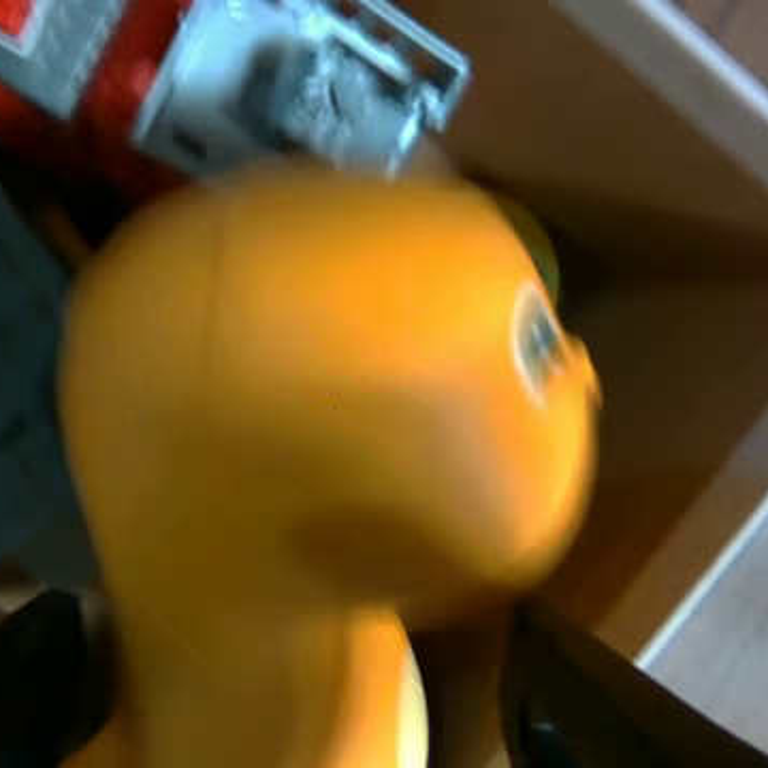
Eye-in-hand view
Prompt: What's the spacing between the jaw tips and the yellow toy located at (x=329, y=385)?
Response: 4.2 centimeters

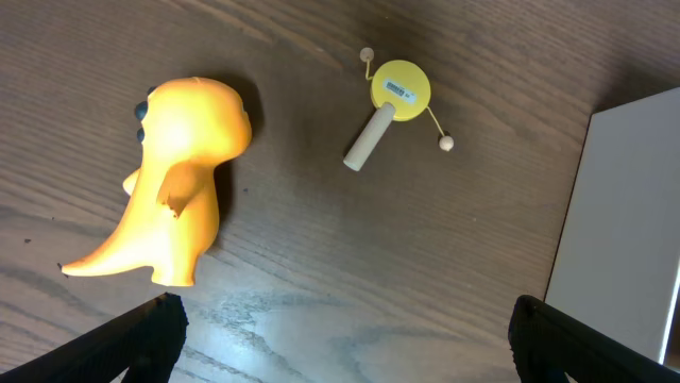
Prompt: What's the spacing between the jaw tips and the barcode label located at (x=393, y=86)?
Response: 22.4 centimeters

